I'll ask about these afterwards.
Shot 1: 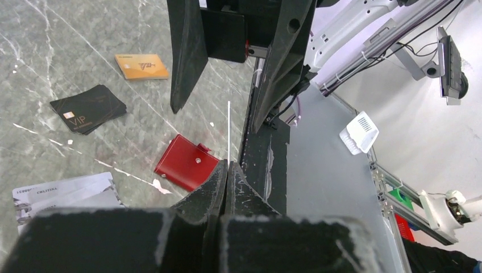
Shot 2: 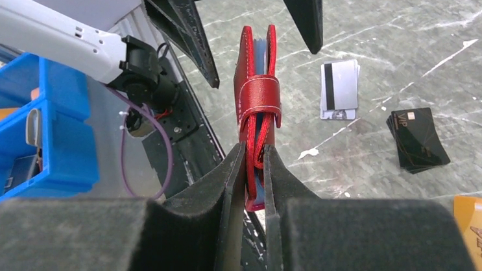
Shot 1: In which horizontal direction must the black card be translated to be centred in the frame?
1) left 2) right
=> 2) right
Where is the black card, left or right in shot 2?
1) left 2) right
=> 2) right
